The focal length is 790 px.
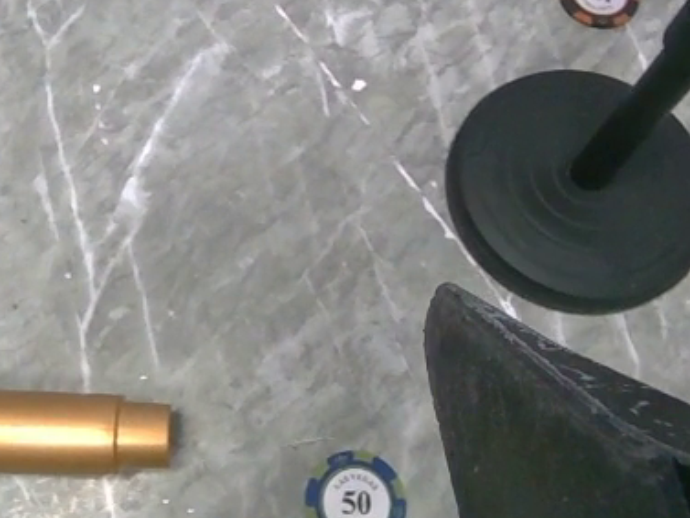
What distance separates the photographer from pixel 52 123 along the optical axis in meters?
0.362

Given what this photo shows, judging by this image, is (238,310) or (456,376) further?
(238,310)

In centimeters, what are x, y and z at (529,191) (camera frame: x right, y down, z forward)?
(8.0, -3.0, 36.2)

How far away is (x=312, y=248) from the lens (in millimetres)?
357

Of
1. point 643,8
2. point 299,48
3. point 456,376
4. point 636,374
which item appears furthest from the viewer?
point 643,8

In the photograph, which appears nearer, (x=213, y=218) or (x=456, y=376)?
(x=456, y=376)

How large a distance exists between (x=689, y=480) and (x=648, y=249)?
30.6cm

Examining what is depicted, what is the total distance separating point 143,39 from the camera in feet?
1.248

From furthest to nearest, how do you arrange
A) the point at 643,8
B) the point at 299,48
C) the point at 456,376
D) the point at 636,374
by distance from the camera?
the point at 643,8
the point at 299,48
the point at 636,374
the point at 456,376

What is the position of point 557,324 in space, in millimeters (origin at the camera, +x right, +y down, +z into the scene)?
(89, 27, 359)

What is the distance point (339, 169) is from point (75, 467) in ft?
0.570

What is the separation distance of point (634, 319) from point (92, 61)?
0.276 metres

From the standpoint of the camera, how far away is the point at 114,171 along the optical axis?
35.8 cm

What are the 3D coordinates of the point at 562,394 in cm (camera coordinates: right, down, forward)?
(2.4, 1.5, 9.7)

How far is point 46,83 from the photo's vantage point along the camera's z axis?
1.207 ft

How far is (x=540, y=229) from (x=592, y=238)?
2.2cm

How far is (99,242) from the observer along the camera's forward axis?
0.347m

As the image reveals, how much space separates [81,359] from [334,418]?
11.0 cm

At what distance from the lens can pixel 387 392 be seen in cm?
34.2

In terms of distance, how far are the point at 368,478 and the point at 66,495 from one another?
0.122 metres

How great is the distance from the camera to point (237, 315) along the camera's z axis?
344mm

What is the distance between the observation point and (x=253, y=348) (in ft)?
1.117

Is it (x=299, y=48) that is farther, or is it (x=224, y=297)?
(x=299, y=48)
